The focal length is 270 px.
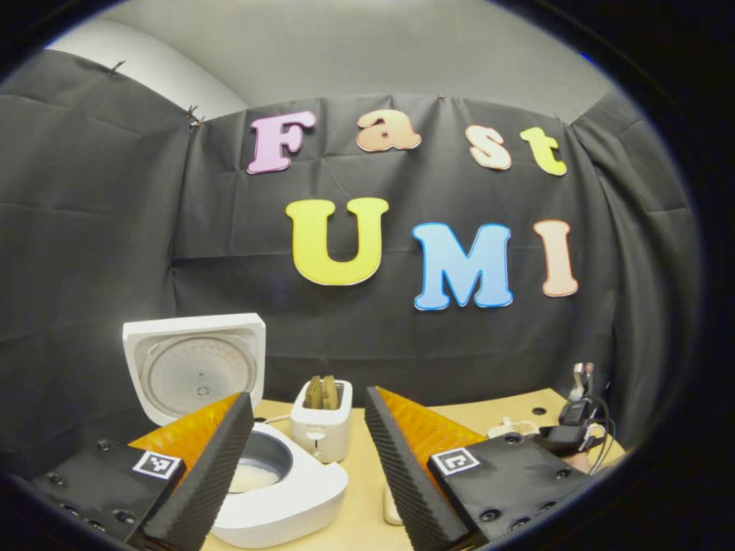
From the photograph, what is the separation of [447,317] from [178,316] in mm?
1048

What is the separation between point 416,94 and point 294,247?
958mm

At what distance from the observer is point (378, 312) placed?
89.1 cm

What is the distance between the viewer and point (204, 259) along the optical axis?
0.888m

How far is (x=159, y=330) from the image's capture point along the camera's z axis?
29.8 centimetres

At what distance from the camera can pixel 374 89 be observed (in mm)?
1974

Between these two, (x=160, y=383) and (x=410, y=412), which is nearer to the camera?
(x=410, y=412)

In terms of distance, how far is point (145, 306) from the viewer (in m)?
0.722

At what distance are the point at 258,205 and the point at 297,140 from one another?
14.12 inches

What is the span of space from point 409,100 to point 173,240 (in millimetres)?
1250

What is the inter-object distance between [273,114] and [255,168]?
0.343 m

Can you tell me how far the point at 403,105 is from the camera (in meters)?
0.921

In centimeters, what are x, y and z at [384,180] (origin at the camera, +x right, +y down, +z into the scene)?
(7.8, -39.1, 91.2)

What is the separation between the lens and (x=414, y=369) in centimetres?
87.6

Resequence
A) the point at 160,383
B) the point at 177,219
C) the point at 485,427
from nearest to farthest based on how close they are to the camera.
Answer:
the point at 160,383, the point at 485,427, the point at 177,219

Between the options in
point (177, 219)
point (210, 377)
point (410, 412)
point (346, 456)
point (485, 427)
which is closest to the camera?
point (410, 412)

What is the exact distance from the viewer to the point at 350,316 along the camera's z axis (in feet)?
2.931

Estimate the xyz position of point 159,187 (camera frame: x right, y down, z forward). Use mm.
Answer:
(-830, -433, 785)

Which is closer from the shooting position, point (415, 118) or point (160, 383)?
point (160, 383)

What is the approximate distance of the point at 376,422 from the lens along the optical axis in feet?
0.398

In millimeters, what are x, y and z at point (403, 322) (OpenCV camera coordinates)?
(126, 180, 886)

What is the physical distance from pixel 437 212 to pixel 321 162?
482 mm

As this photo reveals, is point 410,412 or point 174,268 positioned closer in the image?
point 410,412
